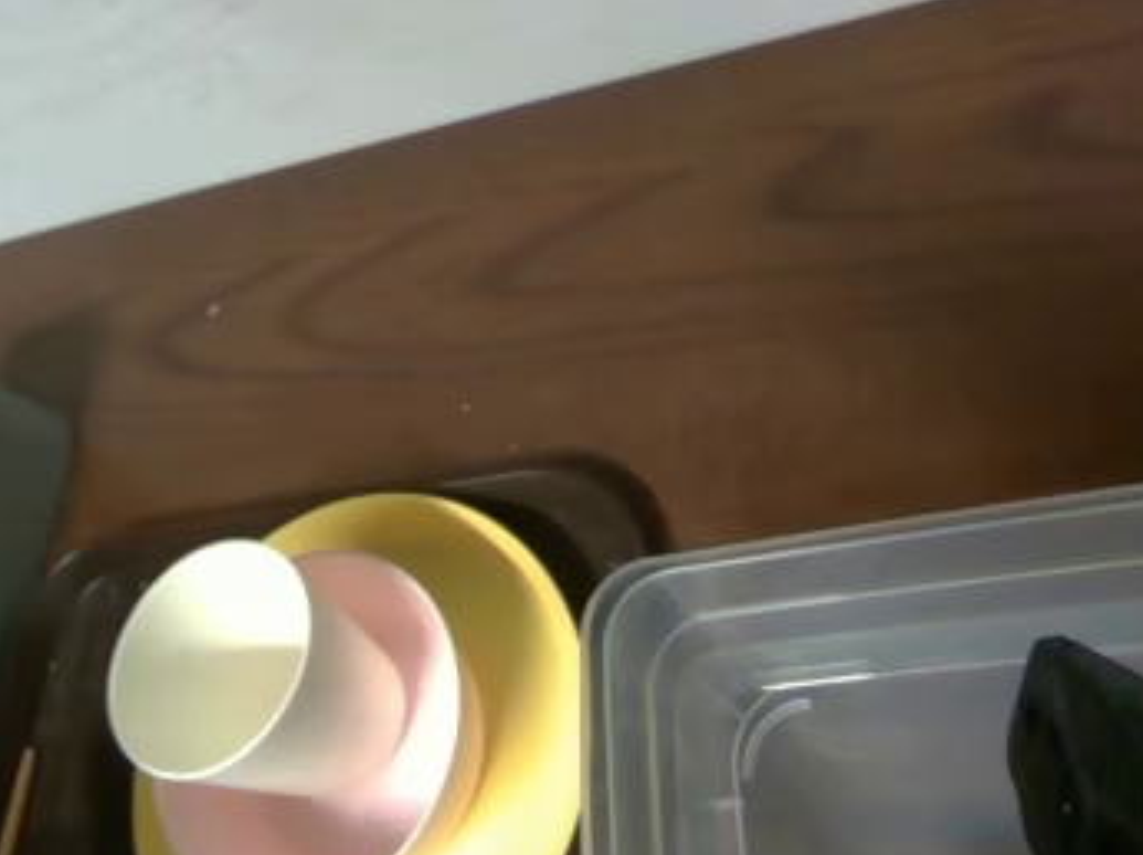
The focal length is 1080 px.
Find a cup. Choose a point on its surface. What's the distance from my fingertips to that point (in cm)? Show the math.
Where the fingertips would meet: at (458, 741), depth ≈ 9.5 cm
Cup: at (253, 681), depth ≈ 33.3 cm
Ahead = object depth − fingertip depth = 33.3 − 9.5 = 23.8 cm
Right of the fingertips ≈ -6.4 cm
Down from the fingertips ≈ 6.9 cm
Straight-line distance = √(ahead² + right² + down²) = √(23.8² + (-6.4)² + 6.9²) = 25.6 cm
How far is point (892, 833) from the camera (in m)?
0.307
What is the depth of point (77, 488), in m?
0.540
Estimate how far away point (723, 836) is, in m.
0.323
